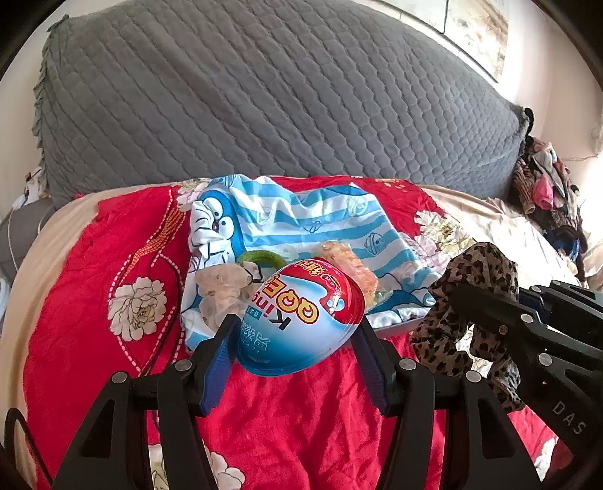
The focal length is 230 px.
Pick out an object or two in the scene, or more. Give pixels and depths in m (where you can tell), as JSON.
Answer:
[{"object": "red floral bedspread", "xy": [94, 282]}, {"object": "grey quilted headboard", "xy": [264, 94], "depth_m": 0.448}]

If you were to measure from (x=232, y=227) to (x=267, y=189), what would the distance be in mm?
77

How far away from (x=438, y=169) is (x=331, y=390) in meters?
0.834

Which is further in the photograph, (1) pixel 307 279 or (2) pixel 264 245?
(2) pixel 264 245

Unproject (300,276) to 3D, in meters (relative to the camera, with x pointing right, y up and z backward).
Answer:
(0.001, -0.008, -0.101)

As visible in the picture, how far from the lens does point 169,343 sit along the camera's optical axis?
22.2 centimetres

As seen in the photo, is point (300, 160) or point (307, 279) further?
point (300, 160)

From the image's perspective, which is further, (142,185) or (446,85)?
(446,85)

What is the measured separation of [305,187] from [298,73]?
300mm

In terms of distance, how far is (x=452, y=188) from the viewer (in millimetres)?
776

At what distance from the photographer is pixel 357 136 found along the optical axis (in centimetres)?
57.3

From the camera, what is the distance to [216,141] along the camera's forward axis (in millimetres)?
484

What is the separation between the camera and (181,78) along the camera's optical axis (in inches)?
14.12

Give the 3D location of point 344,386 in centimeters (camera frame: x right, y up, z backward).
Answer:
(4.9, -13.6, -21.8)

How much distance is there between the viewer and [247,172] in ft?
1.824

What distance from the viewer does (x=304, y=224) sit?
0.361 metres

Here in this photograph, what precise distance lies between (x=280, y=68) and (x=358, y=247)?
456 millimetres

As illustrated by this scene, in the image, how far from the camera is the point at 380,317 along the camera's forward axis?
240 mm
